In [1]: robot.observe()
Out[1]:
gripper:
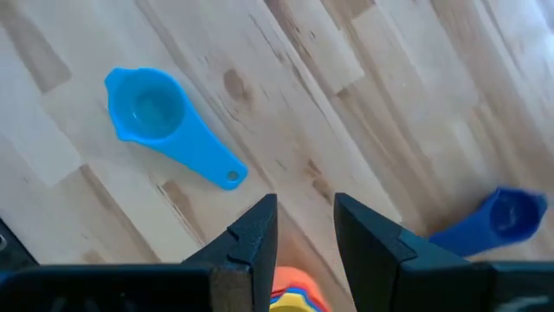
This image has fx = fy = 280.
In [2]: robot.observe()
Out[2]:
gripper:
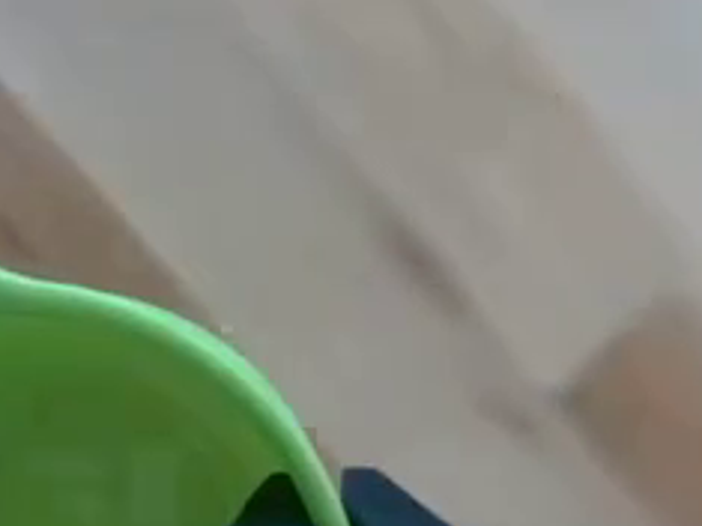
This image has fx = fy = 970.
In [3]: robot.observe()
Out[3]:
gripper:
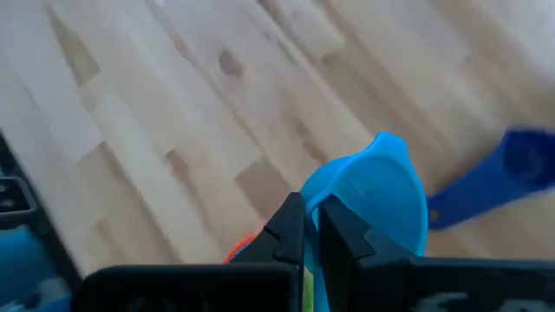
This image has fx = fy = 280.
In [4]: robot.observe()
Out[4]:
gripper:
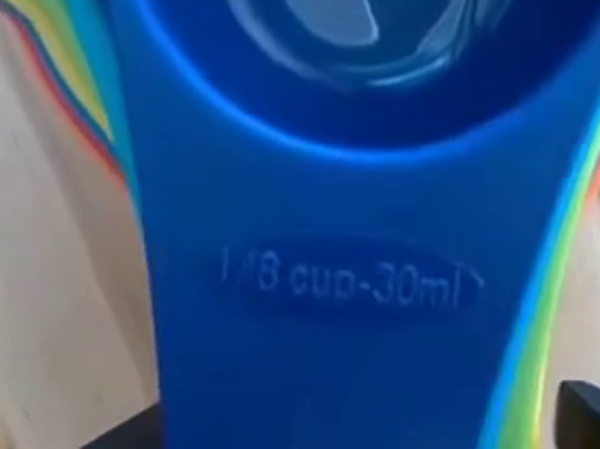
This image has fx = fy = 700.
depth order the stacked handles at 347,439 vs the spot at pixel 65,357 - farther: The spot at pixel 65,357
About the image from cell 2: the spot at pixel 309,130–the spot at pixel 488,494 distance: 8.6 cm
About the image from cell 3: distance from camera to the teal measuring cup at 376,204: 12.8 cm
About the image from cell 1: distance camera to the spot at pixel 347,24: 26.3 cm
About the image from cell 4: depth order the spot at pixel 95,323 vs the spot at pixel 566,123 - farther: The spot at pixel 95,323
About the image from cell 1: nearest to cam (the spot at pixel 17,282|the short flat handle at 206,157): The spot at pixel 17,282
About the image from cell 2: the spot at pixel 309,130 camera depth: 19.8 cm
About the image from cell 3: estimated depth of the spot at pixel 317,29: 29.2 cm
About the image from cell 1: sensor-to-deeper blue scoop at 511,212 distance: 27.3 cm
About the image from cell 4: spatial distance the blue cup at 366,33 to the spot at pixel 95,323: 9.4 cm
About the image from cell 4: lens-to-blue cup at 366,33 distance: 7.7 cm
